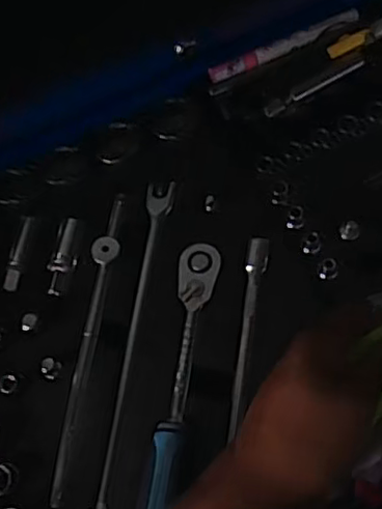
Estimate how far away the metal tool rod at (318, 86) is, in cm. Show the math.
Edge pixels: (264, 113), (362, 58)
Real size across the line of sight ≈ 9.5 cm
Apparent size = √((362 − 264)² + (113 − 58)²) = 112 px
Focal length ≈ 650 px
Depth = focal length × real size ÷ apparent size = 650 × 9.5 ÷ 112 = 55.1 cm
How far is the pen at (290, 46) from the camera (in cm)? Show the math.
Edge pixels: (209, 78), (358, 14)
Real size across the line of sight ≈ 14.0 cm
Apparent size = √((358 − 209)² + (78 − 14)²) = 162 px
Depth = focal length × real size ÷ apparent size = 650 × 14.0 ÷ 162 = 56.2 cm
